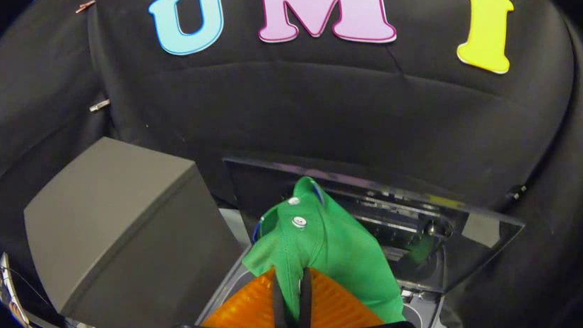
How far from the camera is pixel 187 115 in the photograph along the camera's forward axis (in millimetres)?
896

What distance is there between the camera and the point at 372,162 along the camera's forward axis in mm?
747

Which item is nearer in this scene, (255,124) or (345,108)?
(345,108)

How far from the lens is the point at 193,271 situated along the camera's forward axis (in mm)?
324

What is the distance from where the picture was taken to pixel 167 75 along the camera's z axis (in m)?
0.778

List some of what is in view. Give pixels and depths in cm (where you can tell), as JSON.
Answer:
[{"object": "washing machine", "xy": [427, 312], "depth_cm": 25.2}, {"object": "grey box", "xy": [121, 230], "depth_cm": 21.0}, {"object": "green garment", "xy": [325, 244]}]

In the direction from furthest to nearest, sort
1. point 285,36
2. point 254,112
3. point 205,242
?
1. point 254,112
2. point 285,36
3. point 205,242

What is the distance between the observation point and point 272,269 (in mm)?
129

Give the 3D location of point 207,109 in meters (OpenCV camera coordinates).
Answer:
(-0.325, -0.247, 0.836)

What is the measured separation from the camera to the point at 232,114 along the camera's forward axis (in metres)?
0.816

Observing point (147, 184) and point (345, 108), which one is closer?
point (147, 184)

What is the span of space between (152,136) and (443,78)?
1.309 m

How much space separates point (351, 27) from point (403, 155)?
18.36 inches

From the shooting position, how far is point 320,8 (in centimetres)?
46.4

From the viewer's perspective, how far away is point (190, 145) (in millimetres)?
1030

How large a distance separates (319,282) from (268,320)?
47mm

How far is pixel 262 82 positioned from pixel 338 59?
0.250 m

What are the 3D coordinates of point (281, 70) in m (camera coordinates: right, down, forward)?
(-0.030, -0.319, 0.636)
